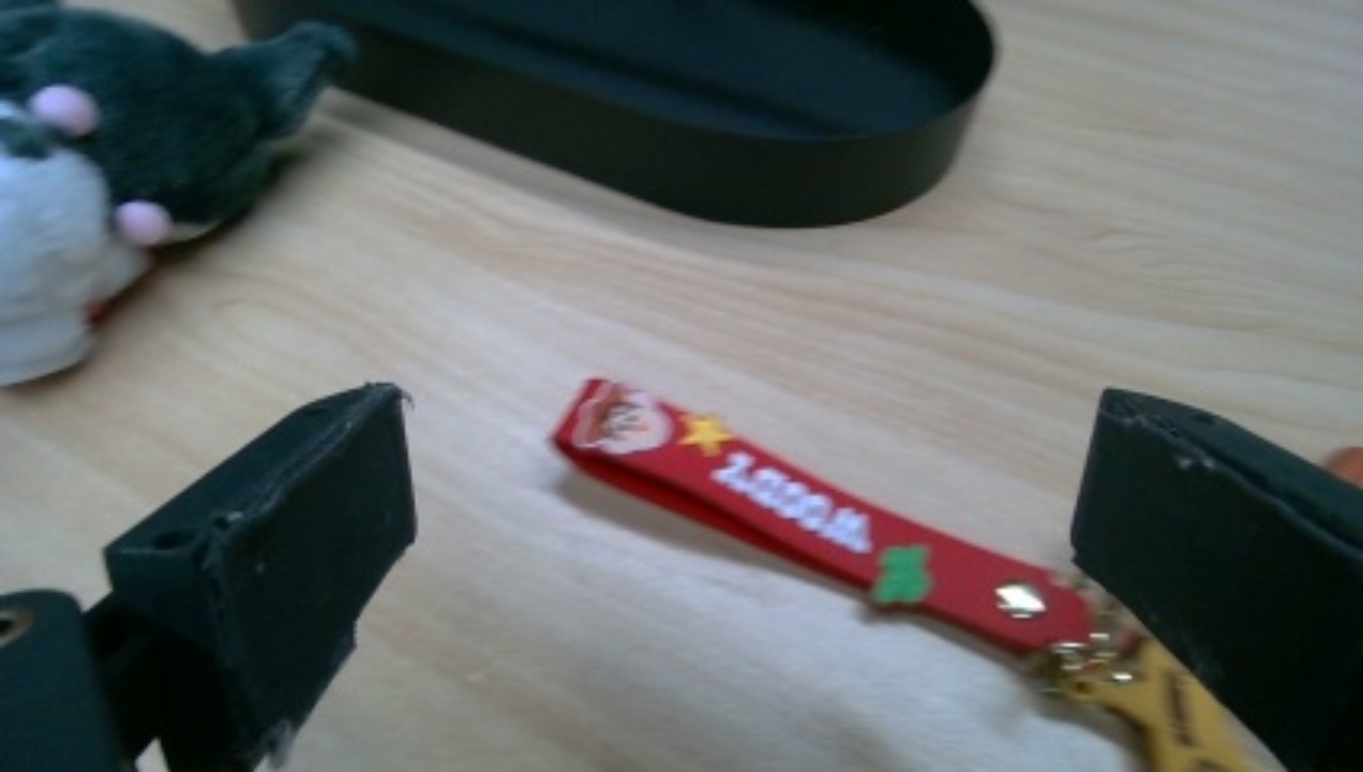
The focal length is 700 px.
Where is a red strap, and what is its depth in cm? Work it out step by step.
Pixel: (660, 451)
Opposite edges: (570, 410), (1088, 637)
Size in the image = sqrt((1088 - 570)^2 + (637 - 410)^2) = 566 px
Physical size ≈ 10.7 cm
Depth = focal length * physical size / size in the image = 700 * 10.7 / 566 = 13.2 cm
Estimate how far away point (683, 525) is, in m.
0.14
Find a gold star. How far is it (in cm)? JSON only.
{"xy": [708, 432], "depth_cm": 14.2}
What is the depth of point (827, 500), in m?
0.14
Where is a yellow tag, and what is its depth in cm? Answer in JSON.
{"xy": [1162, 699], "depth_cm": 12.1}
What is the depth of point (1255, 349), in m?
0.19
